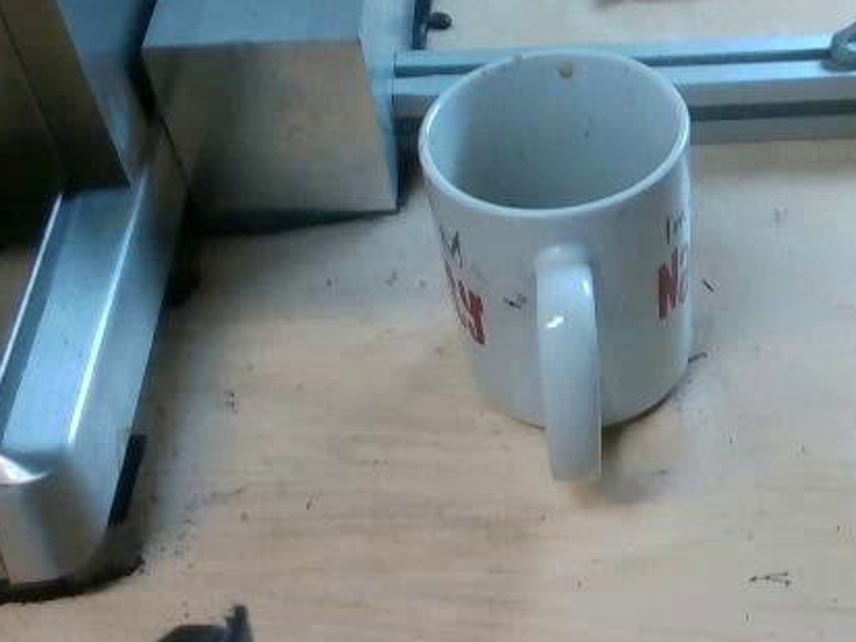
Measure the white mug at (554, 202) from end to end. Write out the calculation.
Actual span ≈ 14.0 cm
Edge pixels: (553, 52), (558, 477)
Span in the image = √((558 − 553)² + (477 − 52)²) = 425 px
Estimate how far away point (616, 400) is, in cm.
41.4
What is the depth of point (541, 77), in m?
0.413
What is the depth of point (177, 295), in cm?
47.9
